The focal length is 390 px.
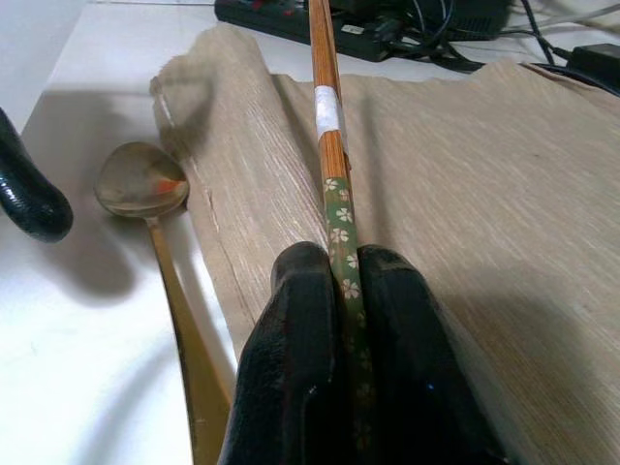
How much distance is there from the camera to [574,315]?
0.418 feet

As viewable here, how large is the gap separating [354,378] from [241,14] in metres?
0.48

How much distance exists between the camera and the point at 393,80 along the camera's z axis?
302mm

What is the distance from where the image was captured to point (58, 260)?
0.14 meters

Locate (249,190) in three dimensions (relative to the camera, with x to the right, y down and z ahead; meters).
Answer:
(-0.025, -0.016, 0.160)

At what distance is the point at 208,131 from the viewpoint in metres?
0.20

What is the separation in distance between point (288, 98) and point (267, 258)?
0.15 meters

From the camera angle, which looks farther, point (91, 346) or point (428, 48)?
point (428, 48)

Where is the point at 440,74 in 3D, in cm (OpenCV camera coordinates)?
(12.0, -14.3, 35.5)

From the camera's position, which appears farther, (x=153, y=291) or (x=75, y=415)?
(x=153, y=291)

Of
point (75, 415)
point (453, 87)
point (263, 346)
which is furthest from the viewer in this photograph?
point (453, 87)

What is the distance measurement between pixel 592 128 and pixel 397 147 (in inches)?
5.48

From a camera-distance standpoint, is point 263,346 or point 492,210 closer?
point 263,346

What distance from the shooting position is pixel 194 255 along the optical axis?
0.15m

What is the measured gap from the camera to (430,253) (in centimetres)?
14.9

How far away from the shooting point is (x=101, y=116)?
0.765ft

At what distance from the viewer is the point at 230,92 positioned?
0.20 metres

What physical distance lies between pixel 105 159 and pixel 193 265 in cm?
9.3

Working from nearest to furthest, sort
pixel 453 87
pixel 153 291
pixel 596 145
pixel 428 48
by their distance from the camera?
pixel 153 291
pixel 596 145
pixel 453 87
pixel 428 48

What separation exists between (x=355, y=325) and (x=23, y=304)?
115 mm

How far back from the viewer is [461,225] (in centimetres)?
16.3

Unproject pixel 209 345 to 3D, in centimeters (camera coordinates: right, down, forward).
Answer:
(-3.0, 3.5, 11.8)

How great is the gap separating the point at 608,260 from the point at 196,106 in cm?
20.3
